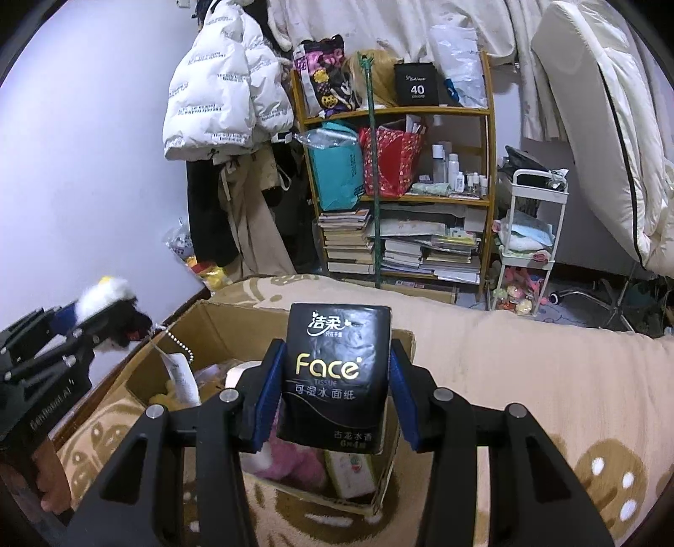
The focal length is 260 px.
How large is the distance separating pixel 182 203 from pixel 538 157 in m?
1.628

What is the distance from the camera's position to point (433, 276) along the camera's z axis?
1.002 m

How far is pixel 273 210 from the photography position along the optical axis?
1070 mm

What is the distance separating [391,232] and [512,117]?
2.533 ft

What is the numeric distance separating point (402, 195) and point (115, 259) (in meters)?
1.204

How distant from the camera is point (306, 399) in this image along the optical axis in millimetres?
98

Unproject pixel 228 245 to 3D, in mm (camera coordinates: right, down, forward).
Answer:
(-447, -142, 1013)

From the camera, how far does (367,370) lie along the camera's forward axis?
0.099 meters

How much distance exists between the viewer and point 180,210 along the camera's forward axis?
3.410 ft

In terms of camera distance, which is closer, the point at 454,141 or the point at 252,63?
the point at 252,63

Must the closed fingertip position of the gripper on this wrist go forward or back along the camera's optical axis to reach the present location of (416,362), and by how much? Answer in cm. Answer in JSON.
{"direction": "forward", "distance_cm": 18.2}

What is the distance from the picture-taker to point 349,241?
1.052 meters

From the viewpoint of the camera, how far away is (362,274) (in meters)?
1.126

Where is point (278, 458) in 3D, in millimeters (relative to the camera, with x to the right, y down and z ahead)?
(-30, 95, 111)

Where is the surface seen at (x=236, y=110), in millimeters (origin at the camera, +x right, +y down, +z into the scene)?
(-297, -504, 613)

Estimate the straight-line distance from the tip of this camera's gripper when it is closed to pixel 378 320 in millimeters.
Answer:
34

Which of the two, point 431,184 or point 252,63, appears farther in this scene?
point 431,184

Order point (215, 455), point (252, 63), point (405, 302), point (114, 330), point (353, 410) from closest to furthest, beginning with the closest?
point (215, 455) < point (353, 410) < point (114, 330) < point (405, 302) < point (252, 63)

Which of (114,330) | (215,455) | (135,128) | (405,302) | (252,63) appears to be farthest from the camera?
(135,128)

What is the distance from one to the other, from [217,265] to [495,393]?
107.0 centimetres

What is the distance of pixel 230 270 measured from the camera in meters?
1.078

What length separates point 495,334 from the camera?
0.321 meters

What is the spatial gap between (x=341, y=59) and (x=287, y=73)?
0.210 m

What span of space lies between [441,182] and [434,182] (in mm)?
32

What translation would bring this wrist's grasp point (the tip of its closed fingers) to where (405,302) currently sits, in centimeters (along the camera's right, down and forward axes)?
(11.5, 0.2, 29.6)

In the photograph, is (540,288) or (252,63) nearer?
(252,63)

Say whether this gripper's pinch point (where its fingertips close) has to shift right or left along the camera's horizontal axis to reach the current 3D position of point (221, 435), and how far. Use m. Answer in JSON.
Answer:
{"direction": "left", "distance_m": 0.032}
